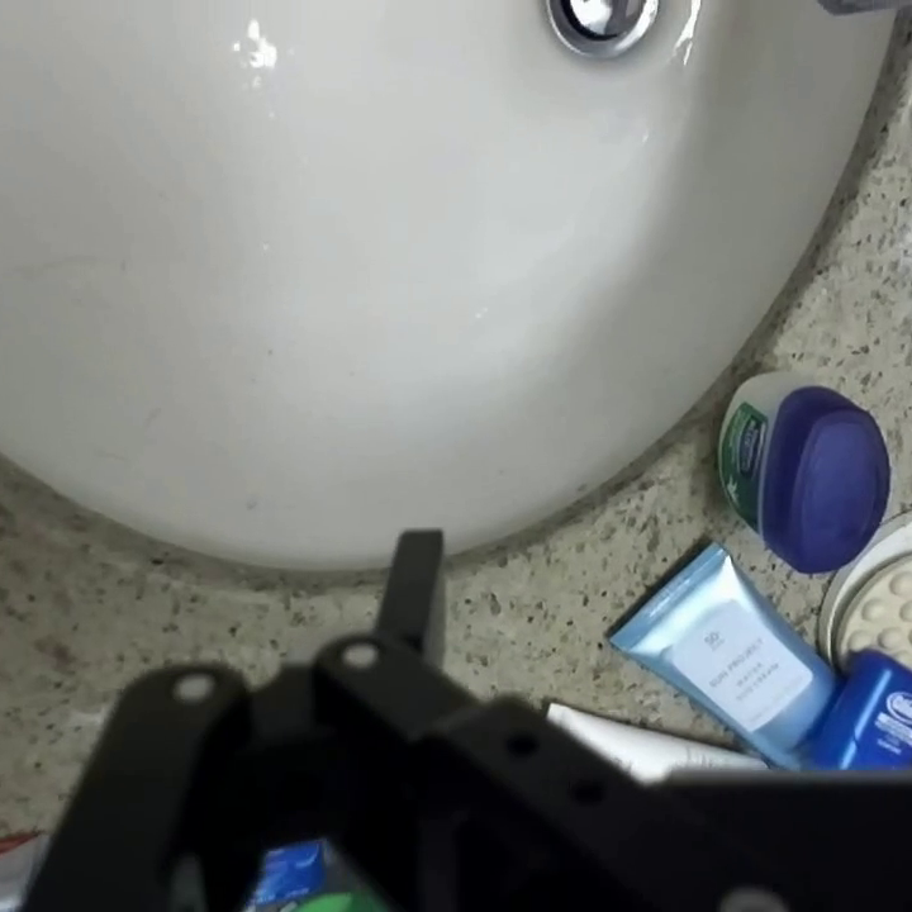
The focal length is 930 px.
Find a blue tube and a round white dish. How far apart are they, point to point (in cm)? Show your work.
Blue tube: pixel (737, 652), depth ≈ 33.9 cm
Round white dish: pixel (902, 595), depth ≈ 34.7 cm
Gap in the image plane ≈ 6.6 cm
Depth gap = 34.7 − 33.9 = 0.8 cm
Straight-line distance = √(gap in the image plane² + depth gap²) = √(6.6² + 0.8²) = 6.6 cm
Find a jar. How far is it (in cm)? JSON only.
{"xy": [823, 479], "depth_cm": 27.2}
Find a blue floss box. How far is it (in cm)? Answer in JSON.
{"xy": [877, 712], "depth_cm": 34.2}
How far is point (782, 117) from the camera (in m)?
0.31
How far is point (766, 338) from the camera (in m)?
0.32
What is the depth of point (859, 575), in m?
0.35
